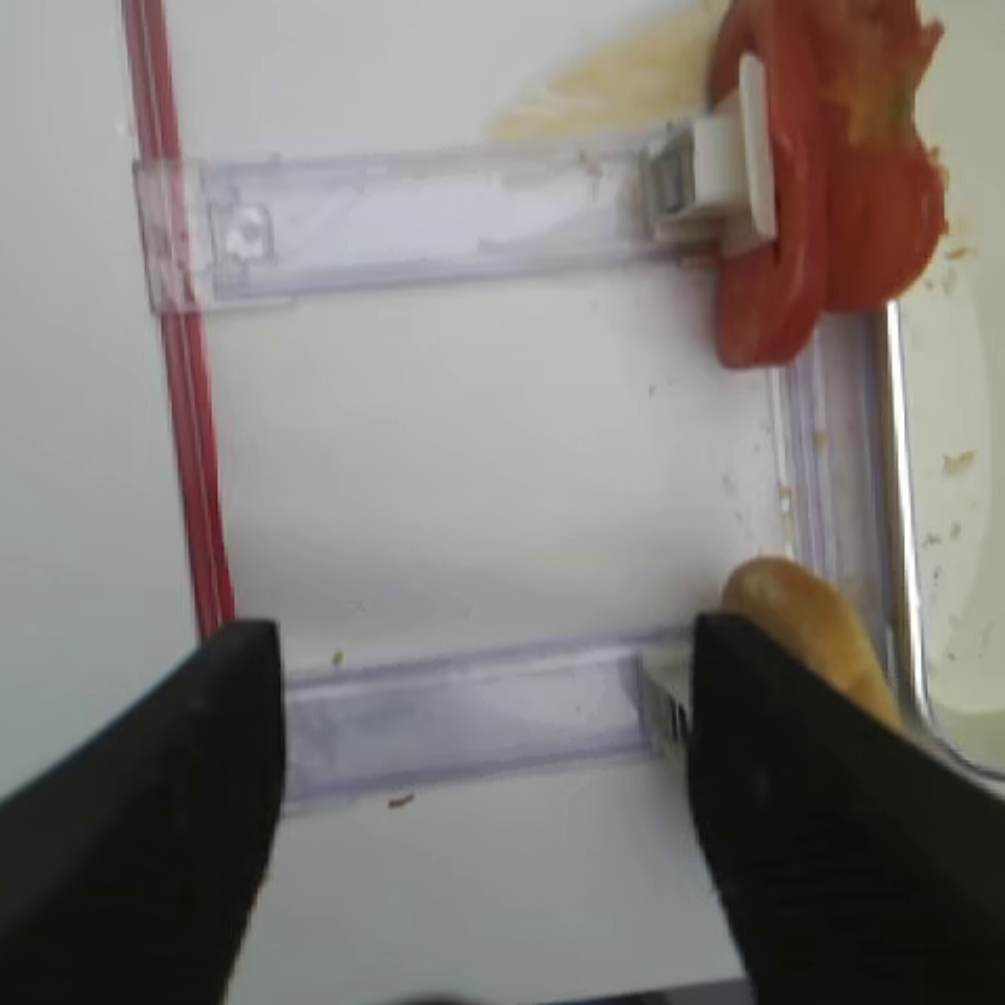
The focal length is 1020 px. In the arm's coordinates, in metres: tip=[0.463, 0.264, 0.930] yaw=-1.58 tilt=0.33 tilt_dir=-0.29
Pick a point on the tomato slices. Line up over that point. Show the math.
Tomato slices: pixel (825, 176)
Going straight down, the gripper lands at: (424, 521)
Error right in the image ≈ 0.090 m
Error up in the image ≈ 0.084 m
Image right, in the arm's axes = (cos(yaw), sin(yaw)) = (cos(-1.58), sin(-1.58)) = (-0.009, -1.000)
Image up, in the arm's axes = (-sin(yaw), cos(yaw)) = (1.000, -0.009)
Move = error right · image right + error up · image up = 0.090 · (-0.009, -1.000) + 0.084 · (1.000, -0.009) = (0.083, -0.091) m
Goal = tip + move = (0.463, 0.264) + (0.083, -0.091) = (0.546, 0.173) m
Length of the move = √(0.083² + (-0.091)²) = 0.123 m
Lined up to begin with (within 0.02 m)? 0.123 ≥ 0.02, so no
